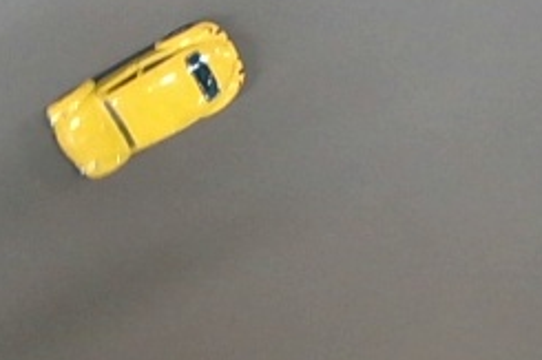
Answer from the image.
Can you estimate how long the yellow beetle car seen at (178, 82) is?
10.4 centimetres
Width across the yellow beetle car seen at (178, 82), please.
4.6 centimetres
